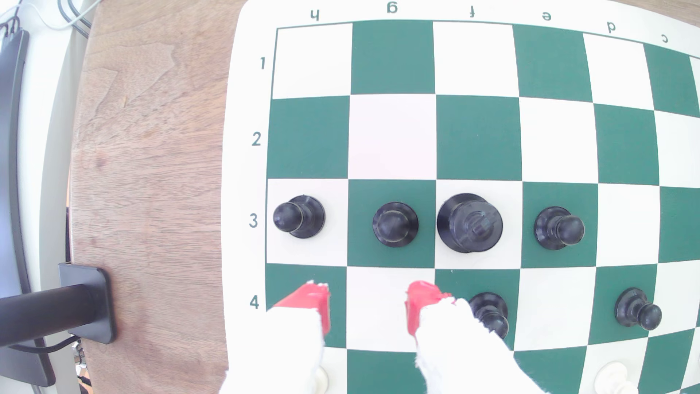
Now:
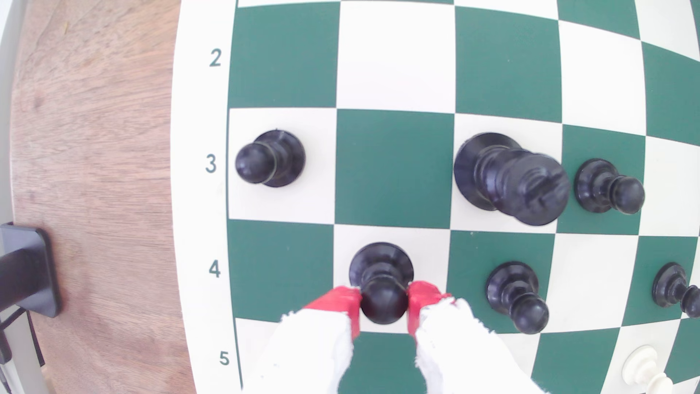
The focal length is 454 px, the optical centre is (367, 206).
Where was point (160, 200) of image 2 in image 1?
[212, 248]
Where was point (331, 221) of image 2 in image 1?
[345, 264]
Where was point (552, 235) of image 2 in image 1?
[518, 270]
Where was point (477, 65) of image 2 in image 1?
[452, 141]
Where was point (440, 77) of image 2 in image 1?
[424, 152]
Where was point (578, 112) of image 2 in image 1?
[537, 169]
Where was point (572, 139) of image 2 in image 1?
[531, 192]
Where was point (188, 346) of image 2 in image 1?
[227, 365]
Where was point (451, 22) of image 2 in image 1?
[433, 106]
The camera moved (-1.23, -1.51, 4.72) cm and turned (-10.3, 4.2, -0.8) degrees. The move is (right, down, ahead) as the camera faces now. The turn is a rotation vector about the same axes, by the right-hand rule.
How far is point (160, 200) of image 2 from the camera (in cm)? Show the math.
Match in image 1: (212, 248)
Lens distortion: too large to triangulate
Depth by eye ~ 15.3 cm
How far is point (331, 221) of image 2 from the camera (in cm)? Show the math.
Match in image 1: (345, 264)
Lens distortion: small
Corrected for the turn = (345, 264) rotated by (10.3, -4.2, 0.8) degrees = (311, 182)
Parallax in y = 182 - 221 = -39 px
Pixels from centre = 182 - 206 = -24 px
Depth = (focal length * move down - pixels from centre * move ahead) / parallax = (454 * (-1.51) - (-24) * 4.72) / (-39) = (-685.54 - (-113.28)) / (-39) = -572.26 / (-39) = 14.7 cm
